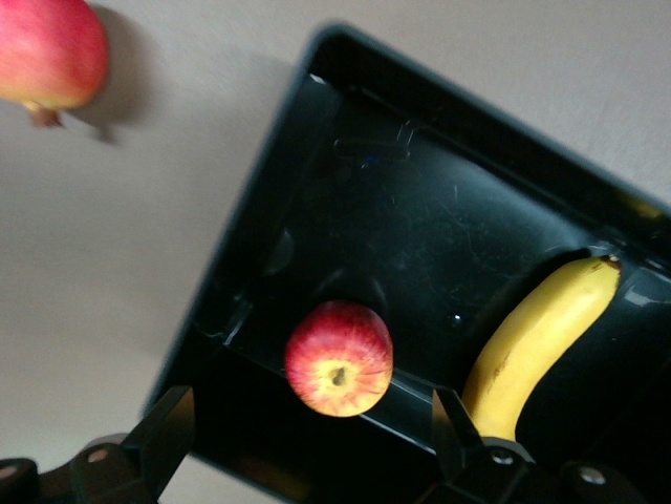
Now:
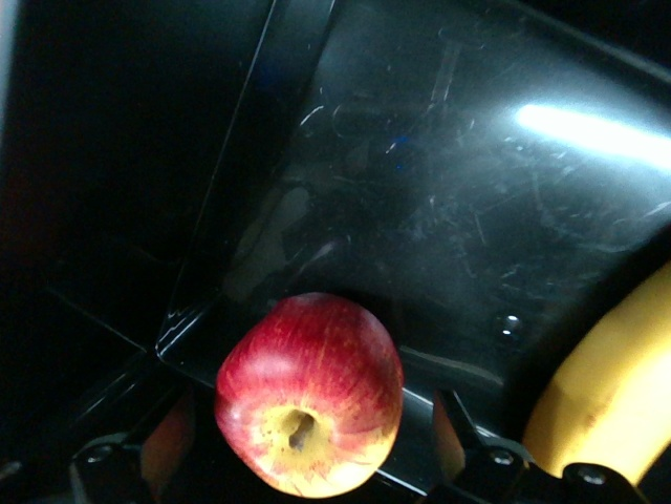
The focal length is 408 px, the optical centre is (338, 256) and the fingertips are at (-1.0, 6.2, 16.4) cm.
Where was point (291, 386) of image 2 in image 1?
[337, 348]
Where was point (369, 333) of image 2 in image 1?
[376, 322]
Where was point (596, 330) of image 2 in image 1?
[503, 323]
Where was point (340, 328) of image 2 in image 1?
[361, 318]
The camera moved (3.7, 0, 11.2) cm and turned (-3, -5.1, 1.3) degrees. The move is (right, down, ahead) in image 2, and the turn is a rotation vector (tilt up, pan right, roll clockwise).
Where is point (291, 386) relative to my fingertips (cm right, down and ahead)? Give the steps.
Match in image 1: (337, 348)
Lens distortion: small
Corrected for the turn = (337, 348) rotated by (3, 5.1, -1.3) degrees = (375, 326)
Parallax in x = 375 - 291 = 84 px
Pixels from centre = 375 - 338 = 37 px
Depth = (focal length × move right - pixels from centre × move ahead) / parallax = (408 × 3.7 - 37 × 11.2) / 84 = (1509.6 - 414.4) / 84 = 1095.2 / 84 = 13.0 cm
Right of the camera = (x - centre x) × depth / focal length = (291 - 338) × 13.0 / 408 = -1.5 cm
Down from the camera = (y - centre y) × depth / focal length = (386 - 256) × 13.0 / 408 = 4.1 cm
Offset = (right, down, depth) - fingertips = (-1.5, 4.1, 13.0) - (-1.0, 6.2, 16.4) = (-0.5, -2.1, -3.4) cm
Between the fingers? no
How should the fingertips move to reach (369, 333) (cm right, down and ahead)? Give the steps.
Match in image 1: (376, 322)
Lens distortion: small
Corrected for the turn = (376, 322) rotated by (3, 5.1, -1.3) degrees = (414, 300)
Parallax in x = 414 - 369 = 45 px
Pixels from centre = 414 - 338 = 76 px
Depth = (focal length × move right - pixels from centre × move ahead) / parallax = (408 × 3.7 - 76 × 11.2) / 45 = (1509.6 - 851.2) / 45 = 658.4 / 45 = 14.6 cm
Right of the camera = (x - centre x) × depth / focal length = (369 - 338) × 14.6 / 408 = 1.1 cm
Down from the camera = (y - centre y) × depth / focal length = (333 - 256) × 14.6 / 408 = 2.8 cm
Offset = (right, down, depth) - fingertips = (1.1, 2.8, 14.6) - (-1.0, 6.2, 16.4) = (2.1, -3.4, -1.8) cm
Between the fingers? no
